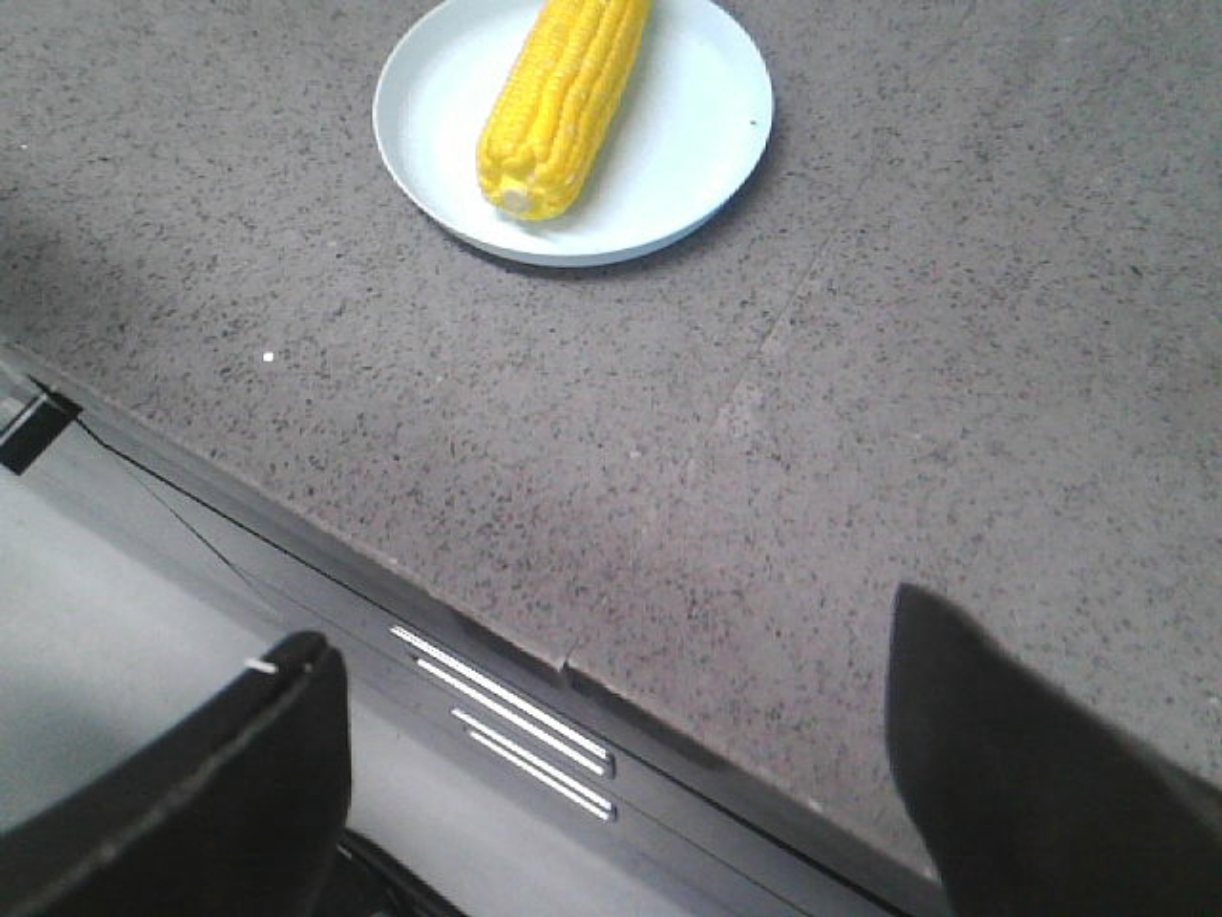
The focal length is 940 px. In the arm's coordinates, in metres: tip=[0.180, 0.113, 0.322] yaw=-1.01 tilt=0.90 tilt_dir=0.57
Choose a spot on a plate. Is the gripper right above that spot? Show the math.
Plate: at (694, 123)
Where the gripper would land: (645, 888)
Offset right in the image ≈ 0.034 m
Offset up in the image ≈ 0.329 m
Image right, in the arm's axes = (cos(yaw), sin(yaw)) = (cos(-1.01), sin(-1.01)) = (0.532, -0.847)
Image up, in the arm's axes = (-sin(yaw), cos(yaw)) = (0.847, 0.532)
Move = offset right × image right + offset up × image up = 0.034 × (0.532, -0.847) + 0.329 × (0.847, 0.532) = (0.297, 0.146) m
New position = tip + move = (0.180, 0.113) + (0.297, 0.146) = (0.477, 0.259) m
Length of the move = √(0.297² + 0.146²) = 0.331 m
Lined up (within 0.02 m)? 0.331 ≥ 0.02, so no
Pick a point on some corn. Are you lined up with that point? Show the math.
Corn: at (545, 132)
Where the gripper would land: (645, 888)
Offset right in the image ≈ -0.032 m
Offset up in the image ≈ 0.276 m
Image right, in the arm's axes = (cos(yaw), sin(yaw)) = (cos(-1.01), sin(-1.01)) = (0.532, -0.847)
Image up, in the arm's axes = (-sin(yaw), cos(yaw)) = (0.847, 0.532)
Move = offset right × image right + offset up × image up = -0.032 × (0.532, -0.847) + 0.276 × (0.847, 0.532) = (0.217, 0.174) m
New position = tip + move = (0.180, 0.113) + (0.217, 0.174) = (0.397, 0.287) m
Length of the move = √(0.217² + 0.174²) = 0.278 m
Lined up (within 0.02 m)? 0.278 ≥ 0.02, so no
